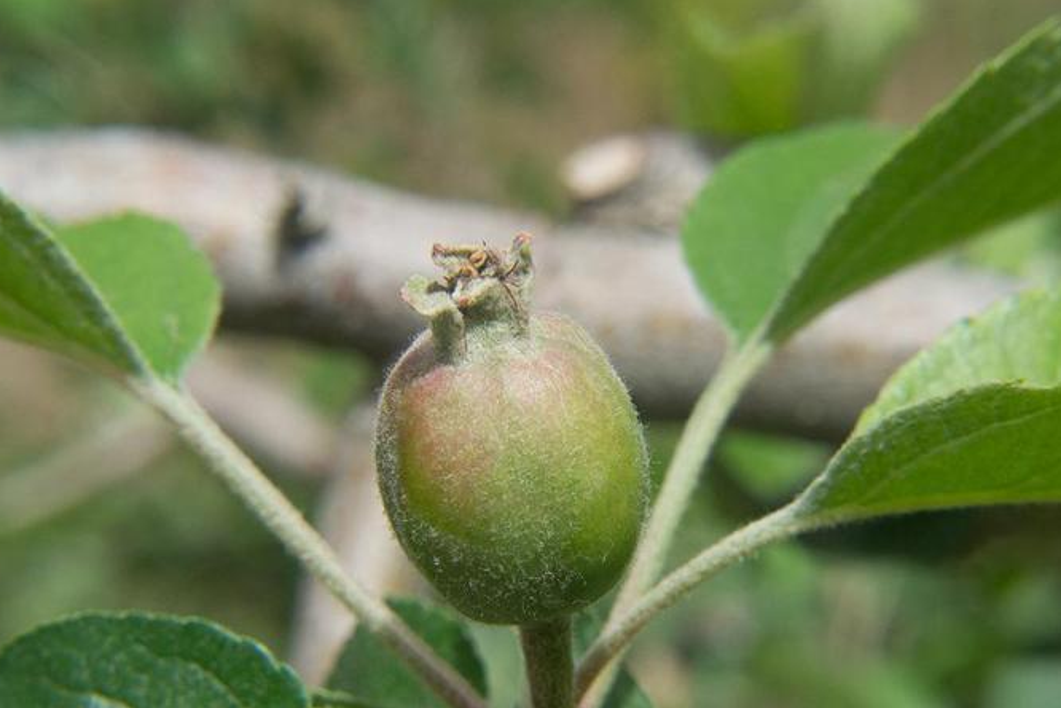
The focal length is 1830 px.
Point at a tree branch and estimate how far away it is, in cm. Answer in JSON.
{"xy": [383, 236], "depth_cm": 20.0}
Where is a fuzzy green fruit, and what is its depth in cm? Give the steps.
Location: (507, 448)
Opposite edges: (462, 249), (545, 617)
Apparent size = √((545 − 462)² + (617 − 249)²) = 377 px
True size ≈ 2.3 cm
Distance = focal length × true size / apparent size = 1830 × 2.3 / 377 = 11.2 cm
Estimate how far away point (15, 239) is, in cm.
11.9
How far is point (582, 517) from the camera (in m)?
0.109
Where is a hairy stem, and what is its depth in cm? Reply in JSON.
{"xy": [332, 570], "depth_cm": 12.2}
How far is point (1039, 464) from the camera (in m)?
0.113
